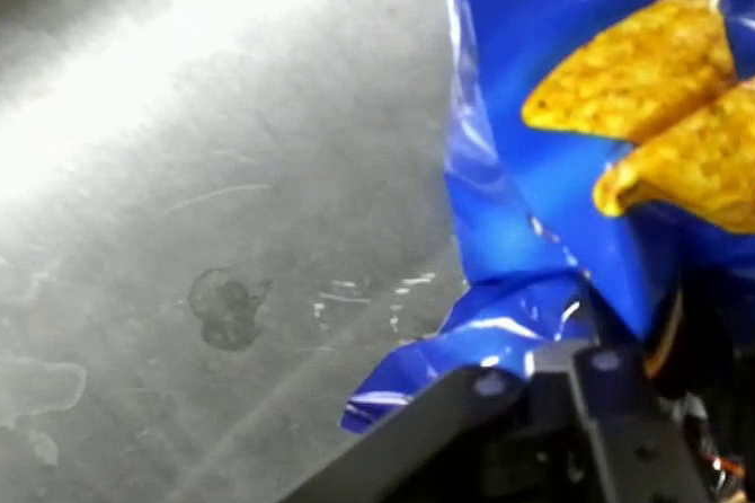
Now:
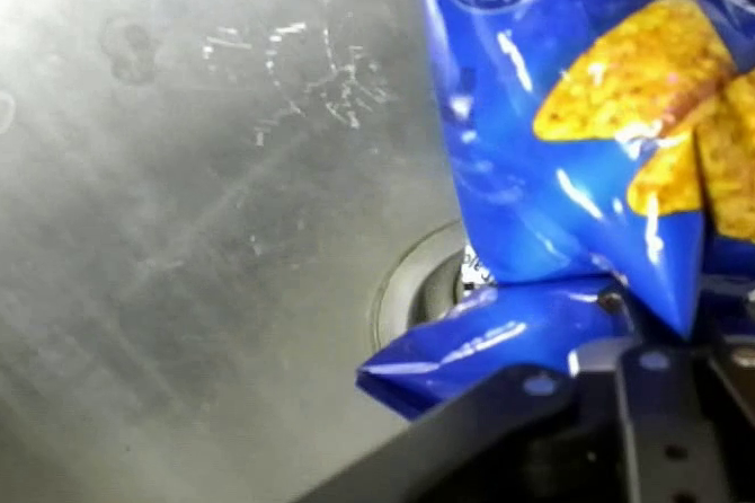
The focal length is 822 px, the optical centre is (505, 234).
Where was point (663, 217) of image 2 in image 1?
moved
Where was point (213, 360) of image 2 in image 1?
out of view
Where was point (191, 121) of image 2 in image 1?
[295, 387]
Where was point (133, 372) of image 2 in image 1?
out of view
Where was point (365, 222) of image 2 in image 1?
hidden
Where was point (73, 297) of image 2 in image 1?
out of view
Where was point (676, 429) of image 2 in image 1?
on the gripper
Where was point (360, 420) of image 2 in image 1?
out of view
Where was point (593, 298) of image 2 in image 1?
moved
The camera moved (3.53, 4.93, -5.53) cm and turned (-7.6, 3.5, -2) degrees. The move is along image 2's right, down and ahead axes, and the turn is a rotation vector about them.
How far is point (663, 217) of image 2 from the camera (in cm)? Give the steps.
Match in image 1: it moved, so can't triangulate
Depth by eye ~ 12.9 cm
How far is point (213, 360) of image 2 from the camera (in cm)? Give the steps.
Match in image 1: out of view, so can't triangulate
Depth by eye ~ 33.5 cm
